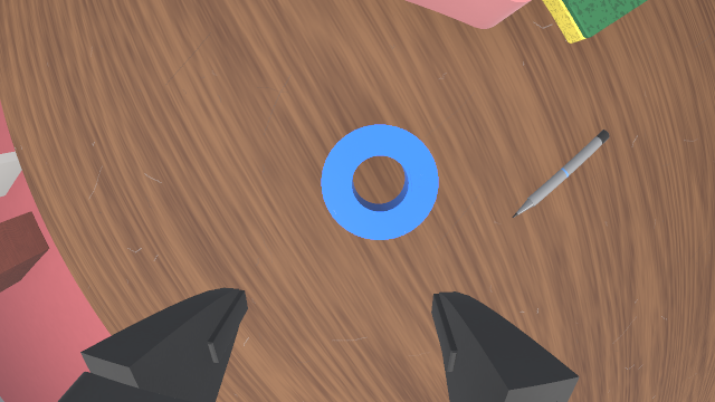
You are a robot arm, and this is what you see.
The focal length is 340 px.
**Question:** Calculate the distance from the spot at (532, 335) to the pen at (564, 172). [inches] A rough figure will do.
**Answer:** Approx. 5 in

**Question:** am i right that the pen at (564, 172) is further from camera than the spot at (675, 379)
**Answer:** No

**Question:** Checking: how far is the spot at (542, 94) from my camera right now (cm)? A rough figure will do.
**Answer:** Approx. 19 cm

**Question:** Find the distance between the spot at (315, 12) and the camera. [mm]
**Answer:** Approx. 187 mm

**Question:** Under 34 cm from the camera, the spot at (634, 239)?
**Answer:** Yes

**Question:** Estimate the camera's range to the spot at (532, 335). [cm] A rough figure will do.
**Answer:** Approx. 23 cm

